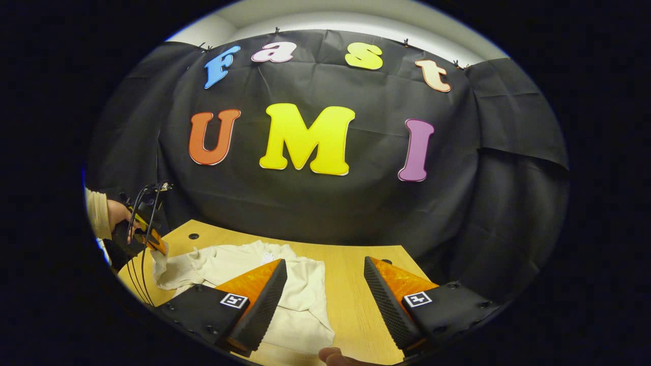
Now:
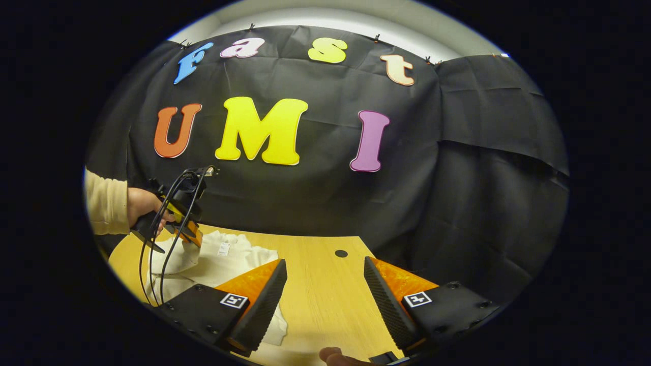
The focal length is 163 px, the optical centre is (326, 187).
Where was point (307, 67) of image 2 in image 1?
[347, 74]
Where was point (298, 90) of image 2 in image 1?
[342, 98]
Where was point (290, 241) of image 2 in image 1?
[334, 251]
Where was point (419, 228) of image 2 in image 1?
[459, 237]
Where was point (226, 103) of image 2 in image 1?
[268, 110]
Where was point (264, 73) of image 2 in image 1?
[305, 79]
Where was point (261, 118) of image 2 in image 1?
[308, 126]
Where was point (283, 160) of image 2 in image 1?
[332, 170]
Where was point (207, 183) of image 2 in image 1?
[251, 191]
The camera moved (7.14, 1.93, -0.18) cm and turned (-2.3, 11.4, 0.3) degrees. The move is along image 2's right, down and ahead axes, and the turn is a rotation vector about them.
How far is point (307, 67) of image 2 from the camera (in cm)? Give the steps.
Same point in image 1: (347, 74)
Lens distortion: too large to triangulate
Depth by eye: about 57.7 cm
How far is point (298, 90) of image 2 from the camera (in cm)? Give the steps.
Same point in image 1: (342, 98)
Lens distortion: too large to triangulate
Depth by eye: about 59.3 cm
